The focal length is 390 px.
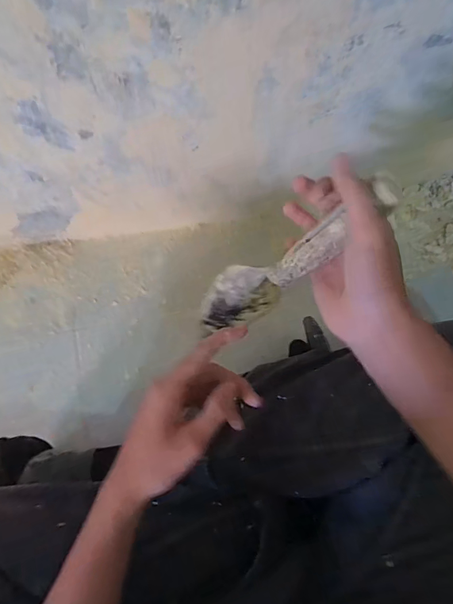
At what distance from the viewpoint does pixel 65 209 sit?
0.523 metres

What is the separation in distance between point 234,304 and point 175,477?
0.180m

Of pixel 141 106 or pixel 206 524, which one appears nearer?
pixel 141 106

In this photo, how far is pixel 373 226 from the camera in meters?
0.279

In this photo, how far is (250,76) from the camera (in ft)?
1.160

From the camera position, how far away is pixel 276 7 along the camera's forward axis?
11.63 inches

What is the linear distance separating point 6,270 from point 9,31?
0.384 metres

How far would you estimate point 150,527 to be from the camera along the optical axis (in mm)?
395

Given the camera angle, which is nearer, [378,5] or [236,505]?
[378,5]

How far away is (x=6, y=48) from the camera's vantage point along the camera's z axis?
0.293m

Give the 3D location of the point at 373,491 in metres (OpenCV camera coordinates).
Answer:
(0.144, 0.184, 0.381)

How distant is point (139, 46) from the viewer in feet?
1.013

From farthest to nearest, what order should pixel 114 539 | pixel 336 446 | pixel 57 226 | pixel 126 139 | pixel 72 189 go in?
pixel 57 226
pixel 72 189
pixel 126 139
pixel 336 446
pixel 114 539

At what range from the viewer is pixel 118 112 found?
0.370 m

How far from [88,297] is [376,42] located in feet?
1.536

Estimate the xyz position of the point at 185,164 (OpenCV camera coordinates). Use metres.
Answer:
(-0.049, -0.165, 0.470)

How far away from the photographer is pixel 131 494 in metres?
0.293

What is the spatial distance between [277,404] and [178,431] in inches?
5.77

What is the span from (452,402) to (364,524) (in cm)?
19.9

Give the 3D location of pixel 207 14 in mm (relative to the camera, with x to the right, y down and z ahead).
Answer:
(-14, -213, 290)

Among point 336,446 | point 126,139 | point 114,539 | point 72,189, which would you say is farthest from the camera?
point 72,189

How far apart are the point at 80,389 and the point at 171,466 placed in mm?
296
